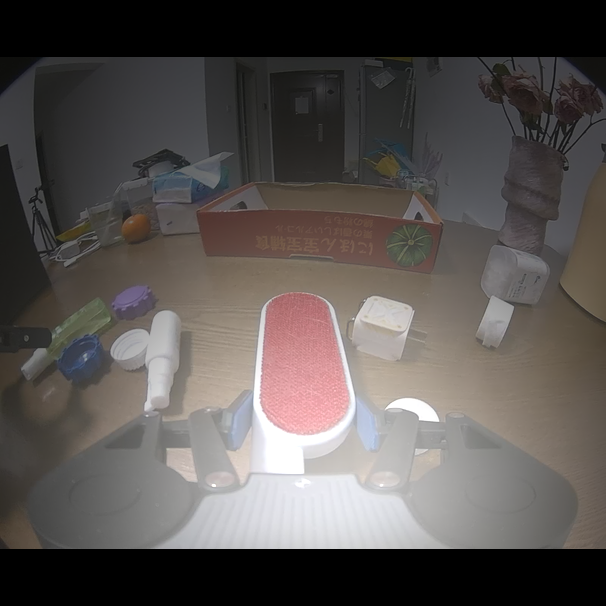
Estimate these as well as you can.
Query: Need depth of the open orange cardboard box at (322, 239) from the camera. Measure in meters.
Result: 0.344 meters.
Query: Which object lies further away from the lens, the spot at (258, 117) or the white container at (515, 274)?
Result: The spot at (258, 117).
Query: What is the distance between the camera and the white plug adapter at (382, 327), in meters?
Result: 0.209 meters.
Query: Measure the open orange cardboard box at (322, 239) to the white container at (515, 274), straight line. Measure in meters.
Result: 0.248 meters.
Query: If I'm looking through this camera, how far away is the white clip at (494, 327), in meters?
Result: 0.213 meters.
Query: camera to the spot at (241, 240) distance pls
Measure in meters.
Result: 0.369 meters.
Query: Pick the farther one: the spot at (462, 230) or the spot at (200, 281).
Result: The spot at (462, 230).
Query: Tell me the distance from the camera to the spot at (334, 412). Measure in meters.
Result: 0.121 meters.
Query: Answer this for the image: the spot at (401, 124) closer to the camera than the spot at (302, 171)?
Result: Yep.
